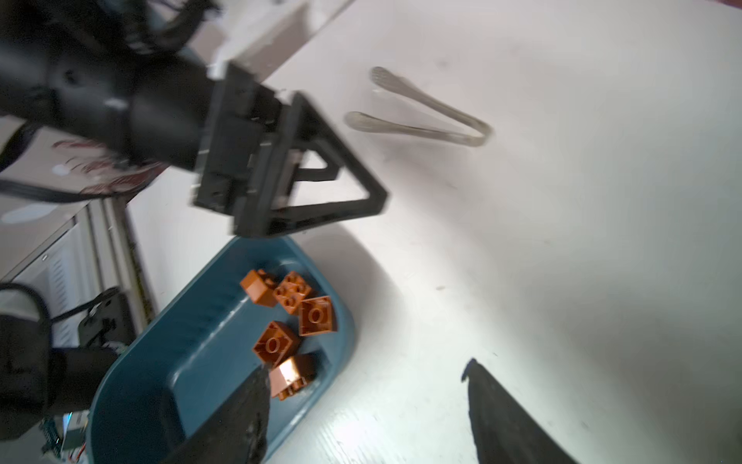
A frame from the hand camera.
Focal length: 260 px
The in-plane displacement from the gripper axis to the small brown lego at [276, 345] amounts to 9.2 cm left and 12.9 cm down.
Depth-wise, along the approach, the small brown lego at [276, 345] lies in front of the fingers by 12.4 cm.
